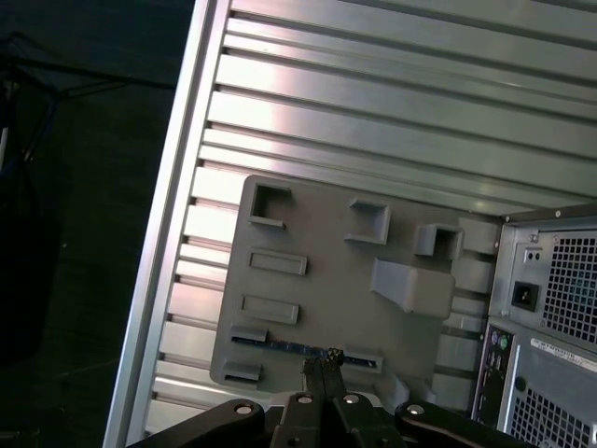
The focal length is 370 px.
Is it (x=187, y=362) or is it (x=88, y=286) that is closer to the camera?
(x=187, y=362)

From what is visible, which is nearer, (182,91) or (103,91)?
(182,91)

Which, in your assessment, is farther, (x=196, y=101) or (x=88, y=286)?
(x=88, y=286)

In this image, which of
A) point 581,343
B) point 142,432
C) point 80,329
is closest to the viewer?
point 581,343

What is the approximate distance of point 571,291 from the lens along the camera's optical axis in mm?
280

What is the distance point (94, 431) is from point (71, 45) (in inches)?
49.65

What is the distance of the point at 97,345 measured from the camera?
116.6 cm

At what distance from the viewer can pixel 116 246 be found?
118.4 cm

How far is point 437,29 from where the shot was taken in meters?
0.38

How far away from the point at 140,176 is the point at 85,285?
0.39 metres

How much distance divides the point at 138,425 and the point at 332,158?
331 mm

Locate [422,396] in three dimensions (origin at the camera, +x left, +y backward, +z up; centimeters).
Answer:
(-11.4, -33.5, -15.3)

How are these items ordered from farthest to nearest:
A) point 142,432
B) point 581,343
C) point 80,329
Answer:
1. point 80,329
2. point 142,432
3. point 581,343

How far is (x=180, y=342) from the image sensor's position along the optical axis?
1.213 feet

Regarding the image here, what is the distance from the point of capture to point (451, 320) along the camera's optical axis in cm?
37.2

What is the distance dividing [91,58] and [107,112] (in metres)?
0.20

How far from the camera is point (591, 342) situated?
25.4cm

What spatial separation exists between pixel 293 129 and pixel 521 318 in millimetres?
280

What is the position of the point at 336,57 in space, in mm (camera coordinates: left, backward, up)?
(-40, -380, 177)

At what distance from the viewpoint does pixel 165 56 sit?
1209mm

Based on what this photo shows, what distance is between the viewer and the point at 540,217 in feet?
1.01

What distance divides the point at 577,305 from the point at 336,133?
25.3cm

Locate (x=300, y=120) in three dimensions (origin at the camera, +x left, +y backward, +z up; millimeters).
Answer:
(-4, -378, 111)
